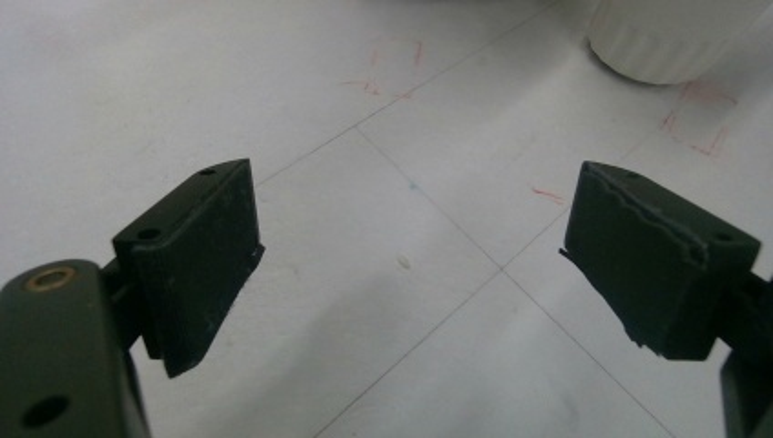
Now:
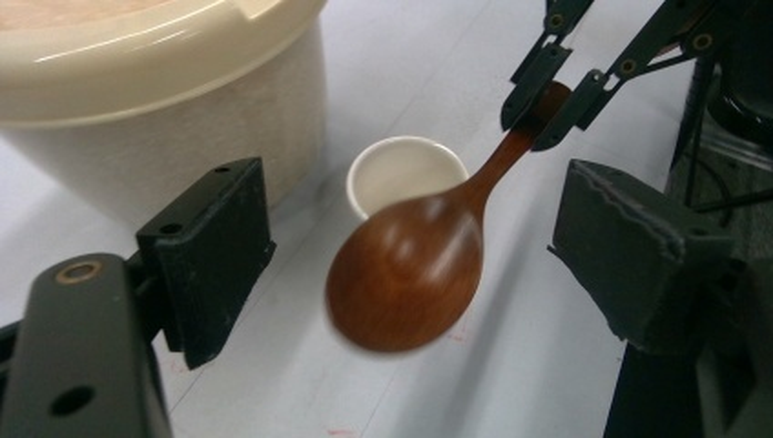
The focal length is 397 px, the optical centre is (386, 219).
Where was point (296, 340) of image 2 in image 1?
[503, 101]
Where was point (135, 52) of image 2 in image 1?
out of view
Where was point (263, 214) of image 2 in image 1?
on the gripper
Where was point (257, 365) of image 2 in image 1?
[456, 111]
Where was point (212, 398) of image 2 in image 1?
[403, 124]
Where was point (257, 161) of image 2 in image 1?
on the gripper
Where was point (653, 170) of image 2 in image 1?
out of view
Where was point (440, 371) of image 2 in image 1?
[676, 176]
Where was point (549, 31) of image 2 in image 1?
moved
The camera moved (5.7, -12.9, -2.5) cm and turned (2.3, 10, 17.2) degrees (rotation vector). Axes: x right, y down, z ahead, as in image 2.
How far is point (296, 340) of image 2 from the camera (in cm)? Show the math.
Match in image 1: (503, 101)
Lens distortion: small
Without the rotation = (503, 101) rotated by (-2.3, -10, -17.2) degrees = (395, 103)
Disparity in y = 103 - 340 = -237 px
Pixels from centre = 103 - 219 = -116 px
Depth = (focal length * move down - pixels from centre * move ahead) / disparity = (397 * (-12.9) - (-116) * (-2.5)) / (-237) = (-5121.3 - 290) / (-237) = -5411.3 / (-237) = 22.8 cm
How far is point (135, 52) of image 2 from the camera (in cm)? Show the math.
Match in image 1: out of view, so can't triangulate
Depth by eye ≈ 12.7 cm
